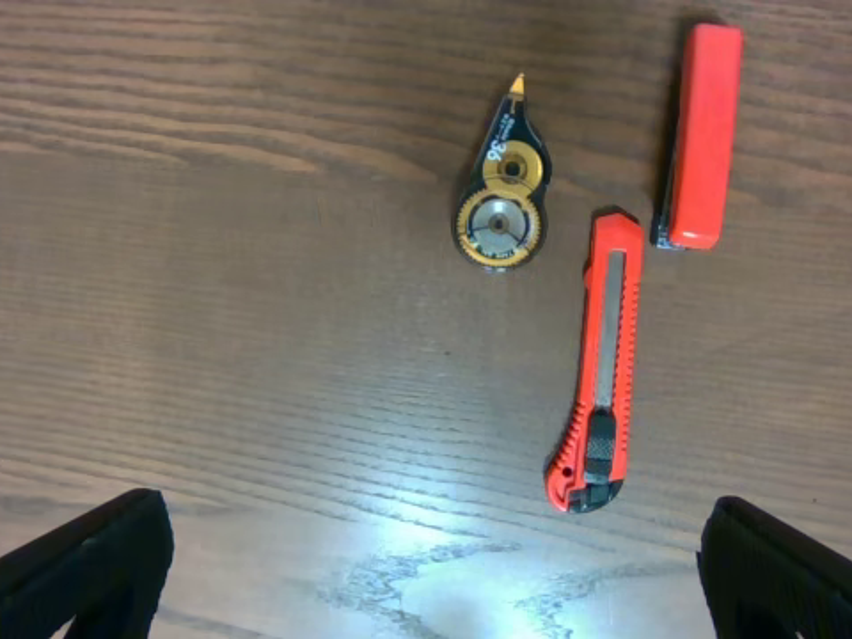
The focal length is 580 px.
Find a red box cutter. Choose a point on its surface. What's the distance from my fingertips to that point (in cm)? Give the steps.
Where the fingertips would meet: pixel (426, 524), depth ≈ 9.5 cm
Red box cutter: pixel (591, 460), depth ≈ 28.2 cm
Ahead = object depth − fingertip depth = 28.2 − 9.5 = 18.7 cm
Right of the fingertips ≈ 7.9 cm
Down from the fingertips ≈ 3.5 cm
Distance = √(ahead² + right² + down²) = √(18.7² + 7.9² + 3.5²) = 20.6 cm
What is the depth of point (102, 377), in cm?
31.4
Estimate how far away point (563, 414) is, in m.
0.294
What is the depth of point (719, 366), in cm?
28.8
